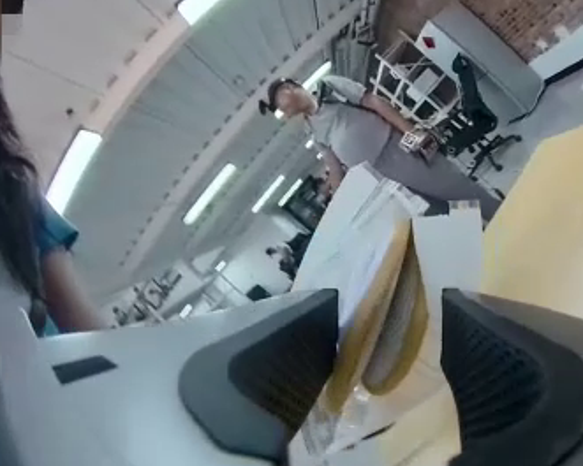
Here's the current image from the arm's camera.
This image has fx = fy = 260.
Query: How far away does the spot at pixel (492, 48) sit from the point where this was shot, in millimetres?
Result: approx. 1759mm
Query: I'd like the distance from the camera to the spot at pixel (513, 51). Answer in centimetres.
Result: approx. 171.6cm
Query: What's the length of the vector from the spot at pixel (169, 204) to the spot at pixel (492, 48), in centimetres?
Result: approx. 462.9cm
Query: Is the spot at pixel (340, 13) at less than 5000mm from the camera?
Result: yes
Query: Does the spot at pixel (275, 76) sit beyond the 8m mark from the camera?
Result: no
